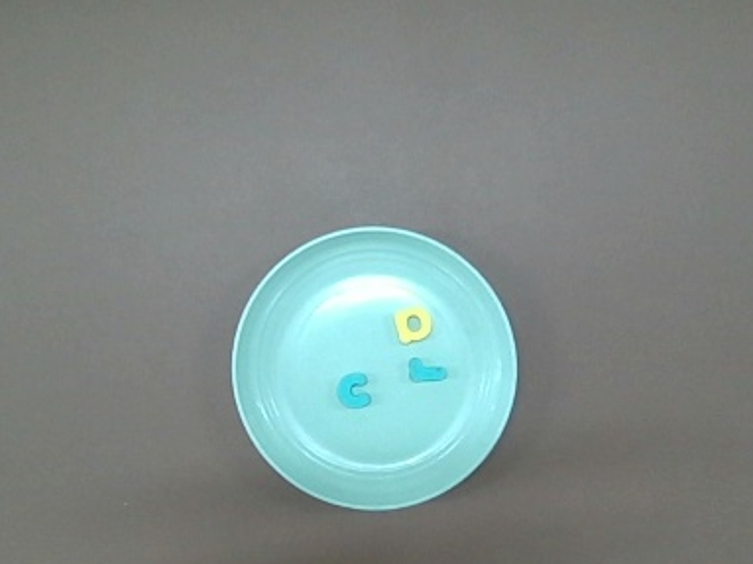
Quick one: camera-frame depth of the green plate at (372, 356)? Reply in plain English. The green plate at (372, 356) sits about 547 mm away.
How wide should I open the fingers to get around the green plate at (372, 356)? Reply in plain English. I'd put it at 197 mm.
